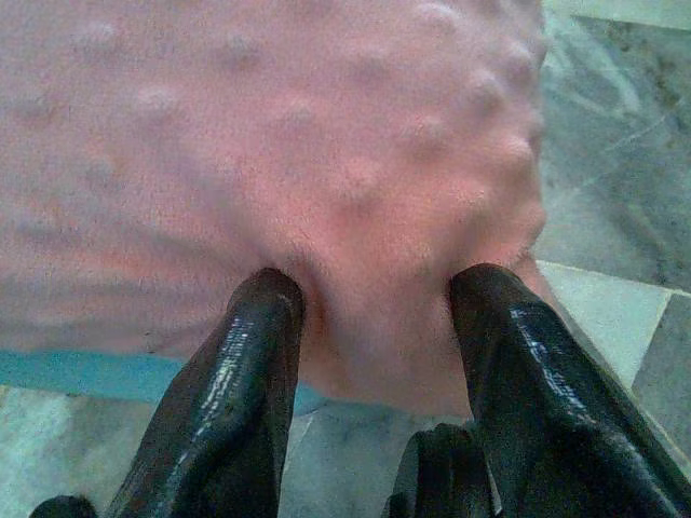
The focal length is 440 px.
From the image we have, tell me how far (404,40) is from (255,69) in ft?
0.12

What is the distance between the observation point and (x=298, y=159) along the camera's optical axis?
0.305 ft

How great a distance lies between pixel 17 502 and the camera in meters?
0.45

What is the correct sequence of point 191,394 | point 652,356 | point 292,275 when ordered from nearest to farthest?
1. point 191,394
2. point 292,275
3. point 652,356

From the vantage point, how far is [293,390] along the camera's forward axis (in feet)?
0.26

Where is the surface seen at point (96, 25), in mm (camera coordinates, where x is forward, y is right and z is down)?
(93, -54, -50)

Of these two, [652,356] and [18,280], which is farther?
[652,356]

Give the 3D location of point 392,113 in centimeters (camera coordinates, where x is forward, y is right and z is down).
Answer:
(9.8, 1.0, -3.2)

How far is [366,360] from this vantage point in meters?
0.10

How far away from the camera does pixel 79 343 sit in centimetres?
11.6

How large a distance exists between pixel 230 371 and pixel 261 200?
0.133 ft

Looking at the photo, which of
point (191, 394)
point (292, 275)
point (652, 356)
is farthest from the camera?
point (652, 356)

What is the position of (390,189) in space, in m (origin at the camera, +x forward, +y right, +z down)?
(0.093, 0.009, -0.014)

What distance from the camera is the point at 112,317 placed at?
0.11 metres

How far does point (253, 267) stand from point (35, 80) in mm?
62

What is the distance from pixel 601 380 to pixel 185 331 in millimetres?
91

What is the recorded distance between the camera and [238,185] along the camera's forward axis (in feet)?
0.30

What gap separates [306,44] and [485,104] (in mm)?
44

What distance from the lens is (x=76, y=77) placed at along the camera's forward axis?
0.308 ft

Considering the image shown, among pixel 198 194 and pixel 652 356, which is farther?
pixel 652 356

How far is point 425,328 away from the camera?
9.5 centimetres

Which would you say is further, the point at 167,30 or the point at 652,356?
the point at 652,356

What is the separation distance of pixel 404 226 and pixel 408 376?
3.6 cm
